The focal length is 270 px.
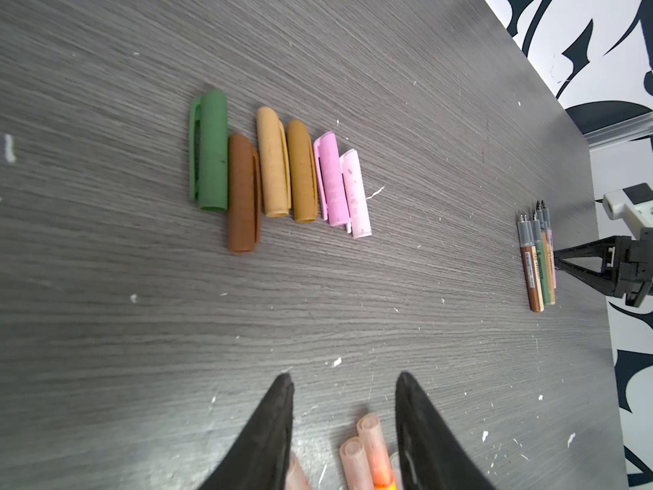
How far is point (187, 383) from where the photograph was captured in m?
0.135

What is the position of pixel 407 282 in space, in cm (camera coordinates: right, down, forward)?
(6.7, 2.8, 22.3)

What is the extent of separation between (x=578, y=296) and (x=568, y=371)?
0.135 metres

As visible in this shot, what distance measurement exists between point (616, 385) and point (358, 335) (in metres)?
0.754

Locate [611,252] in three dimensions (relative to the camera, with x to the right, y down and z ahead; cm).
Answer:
(37.7, 0.9, 33.8)

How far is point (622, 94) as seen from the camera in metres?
0.527

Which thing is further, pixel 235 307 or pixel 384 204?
pixel 384 204

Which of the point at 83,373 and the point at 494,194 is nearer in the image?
the point at 83,373

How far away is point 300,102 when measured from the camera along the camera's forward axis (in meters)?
0.183

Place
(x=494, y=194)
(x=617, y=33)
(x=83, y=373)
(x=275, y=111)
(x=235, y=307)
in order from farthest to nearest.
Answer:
(x=617, y=33), (x=494, y=194), (x=275, y=111), (x=235, y=307), (x=83, y=373)

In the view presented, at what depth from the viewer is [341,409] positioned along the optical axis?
178 mm

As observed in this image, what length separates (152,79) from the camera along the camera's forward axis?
0.452ft

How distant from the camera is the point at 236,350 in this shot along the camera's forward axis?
0.147 m

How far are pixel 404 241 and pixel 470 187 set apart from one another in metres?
0.129

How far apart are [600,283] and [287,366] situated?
424mm

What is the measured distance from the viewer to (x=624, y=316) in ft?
1.879

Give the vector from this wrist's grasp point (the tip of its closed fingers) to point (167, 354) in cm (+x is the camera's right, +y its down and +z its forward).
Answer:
(-7.7, -0.1, 3.6)

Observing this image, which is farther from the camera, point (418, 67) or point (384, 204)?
point (418, 67)

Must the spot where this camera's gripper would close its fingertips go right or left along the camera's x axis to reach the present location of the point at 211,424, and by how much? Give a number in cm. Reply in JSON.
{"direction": "left", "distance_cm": 6.0}

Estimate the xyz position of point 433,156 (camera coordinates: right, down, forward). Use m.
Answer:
(0.106, -0.082, 0.261)

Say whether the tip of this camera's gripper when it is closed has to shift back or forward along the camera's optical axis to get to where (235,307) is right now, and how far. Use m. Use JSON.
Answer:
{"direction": "forward", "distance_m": 0.053}

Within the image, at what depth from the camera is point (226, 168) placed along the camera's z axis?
14.3 centimetres

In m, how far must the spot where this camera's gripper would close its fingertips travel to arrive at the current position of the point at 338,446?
0.105

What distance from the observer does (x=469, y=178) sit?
0.965ft

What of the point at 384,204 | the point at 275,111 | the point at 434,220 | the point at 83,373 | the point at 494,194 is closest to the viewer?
the point at 83,373

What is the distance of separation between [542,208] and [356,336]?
38.6 centimetres

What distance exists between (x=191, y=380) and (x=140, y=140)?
10.8 cm
